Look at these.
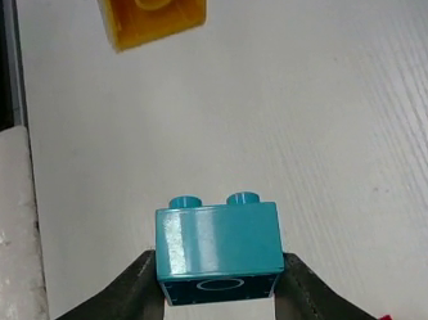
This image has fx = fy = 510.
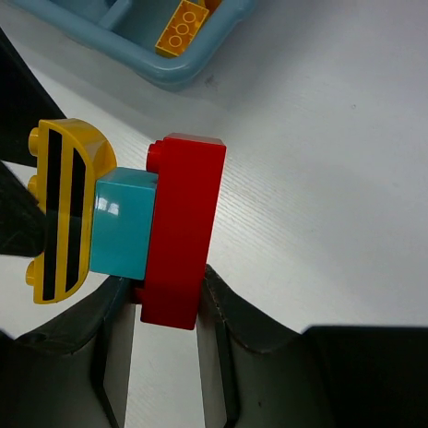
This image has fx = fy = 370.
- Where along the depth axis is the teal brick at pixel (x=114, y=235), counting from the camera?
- 118mm
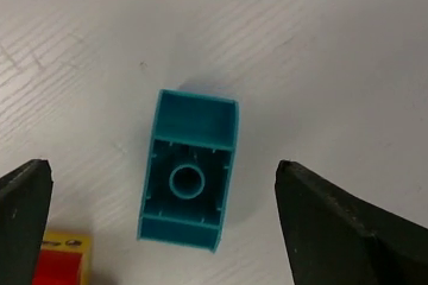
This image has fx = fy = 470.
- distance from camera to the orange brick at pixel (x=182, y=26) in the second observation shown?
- 376mm
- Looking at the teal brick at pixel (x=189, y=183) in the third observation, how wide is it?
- 31mm
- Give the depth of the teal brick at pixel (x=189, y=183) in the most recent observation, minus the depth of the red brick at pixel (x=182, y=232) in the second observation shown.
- 62mm
